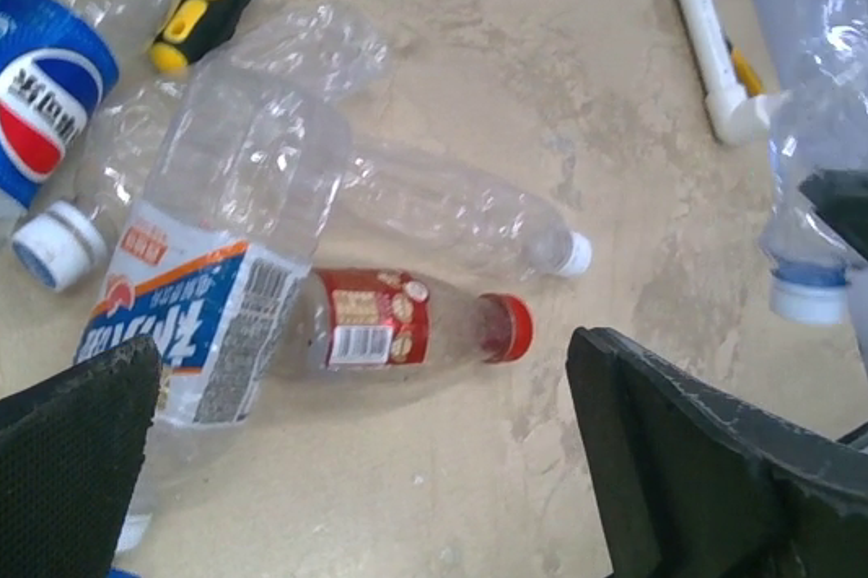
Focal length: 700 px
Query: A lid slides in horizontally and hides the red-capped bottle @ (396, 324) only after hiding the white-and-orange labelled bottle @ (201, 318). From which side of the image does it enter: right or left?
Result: Left.
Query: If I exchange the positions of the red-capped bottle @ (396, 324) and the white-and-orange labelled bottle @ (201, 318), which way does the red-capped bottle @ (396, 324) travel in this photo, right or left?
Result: Left.
